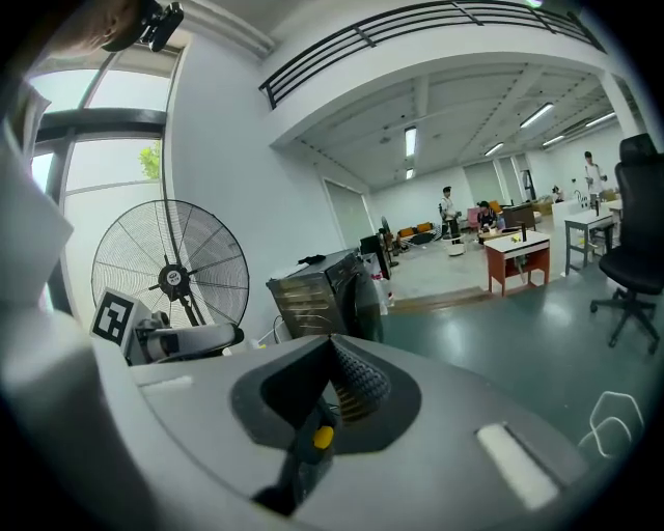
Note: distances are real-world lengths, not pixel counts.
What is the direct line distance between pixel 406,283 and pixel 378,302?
1961 mm
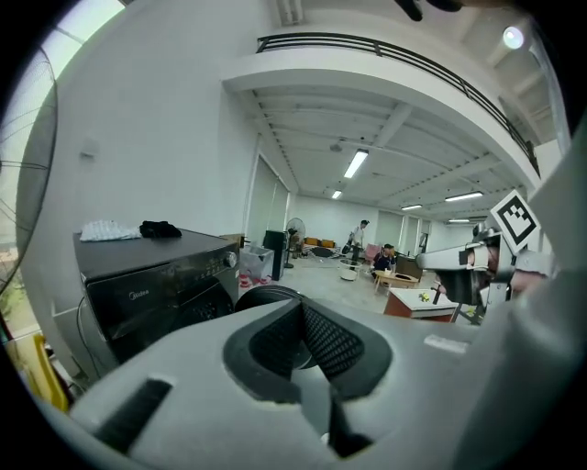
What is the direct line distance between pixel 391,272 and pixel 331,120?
3226 mm
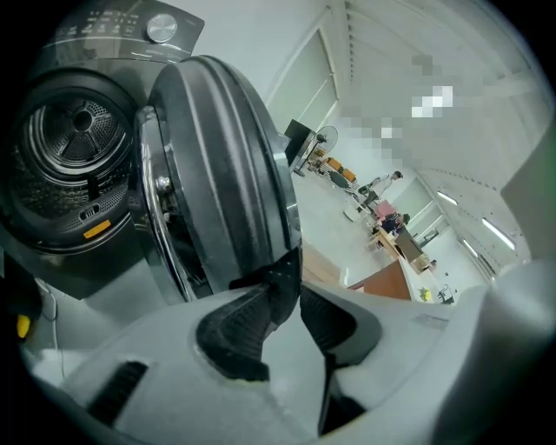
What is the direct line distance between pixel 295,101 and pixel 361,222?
3403 mm
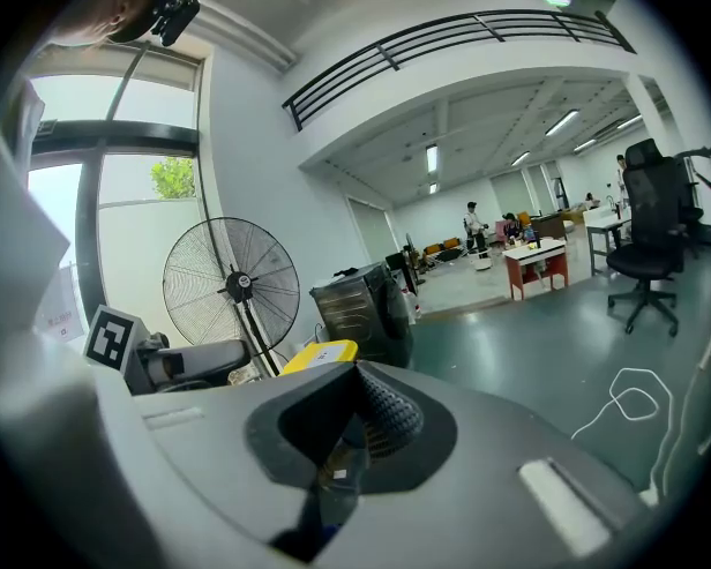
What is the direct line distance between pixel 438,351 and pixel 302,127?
3313 mm
